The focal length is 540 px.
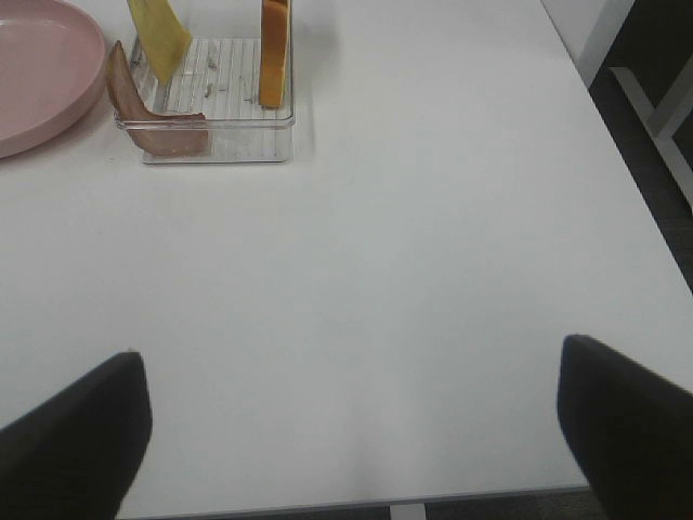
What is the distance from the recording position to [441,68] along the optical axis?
1.746 feet

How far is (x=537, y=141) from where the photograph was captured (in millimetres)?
480

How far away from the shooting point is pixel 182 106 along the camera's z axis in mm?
482

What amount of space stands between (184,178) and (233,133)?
0.175 ft

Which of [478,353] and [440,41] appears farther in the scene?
[440,41]

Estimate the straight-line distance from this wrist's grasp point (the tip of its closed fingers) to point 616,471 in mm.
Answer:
54

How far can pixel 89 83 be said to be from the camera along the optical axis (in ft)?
1.47

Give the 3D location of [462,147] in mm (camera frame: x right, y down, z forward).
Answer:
(101, -80, 471)

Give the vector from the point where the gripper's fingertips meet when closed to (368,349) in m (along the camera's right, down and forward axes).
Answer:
(0.015, 0.041, 0.237)

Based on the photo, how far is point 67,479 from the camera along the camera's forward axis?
0.09 meters

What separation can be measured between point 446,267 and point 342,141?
14.8 cm

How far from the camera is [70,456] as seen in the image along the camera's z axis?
8.9 centimetres

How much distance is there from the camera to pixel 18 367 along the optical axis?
0.34 m

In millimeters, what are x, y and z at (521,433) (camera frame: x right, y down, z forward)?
(106, 117, 331)

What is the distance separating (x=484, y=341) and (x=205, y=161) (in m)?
0.26

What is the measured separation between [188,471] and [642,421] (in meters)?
0.28

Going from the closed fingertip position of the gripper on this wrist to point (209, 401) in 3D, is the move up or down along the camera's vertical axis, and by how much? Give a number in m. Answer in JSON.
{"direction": "down", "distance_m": 0.067}

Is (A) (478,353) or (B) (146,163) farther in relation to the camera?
(B) (146,163)

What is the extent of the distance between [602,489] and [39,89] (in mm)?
521

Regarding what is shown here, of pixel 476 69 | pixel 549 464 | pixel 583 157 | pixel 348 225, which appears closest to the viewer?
pixel 549 464

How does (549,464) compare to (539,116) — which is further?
(539,116)

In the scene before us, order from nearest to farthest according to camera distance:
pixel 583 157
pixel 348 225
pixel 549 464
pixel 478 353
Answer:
1. pixel 549 464
2. pixel 478 353
3. pixel 348 225
4. pixel 583 157

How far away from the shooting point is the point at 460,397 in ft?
1.12

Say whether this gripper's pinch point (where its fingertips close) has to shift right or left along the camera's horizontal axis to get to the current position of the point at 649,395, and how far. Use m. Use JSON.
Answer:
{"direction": "right", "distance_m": 0.050}

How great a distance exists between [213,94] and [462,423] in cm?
34.9

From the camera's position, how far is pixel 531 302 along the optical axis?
0.39 metres

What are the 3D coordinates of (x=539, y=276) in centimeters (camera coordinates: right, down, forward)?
(14.1, 2.7, 39.8)
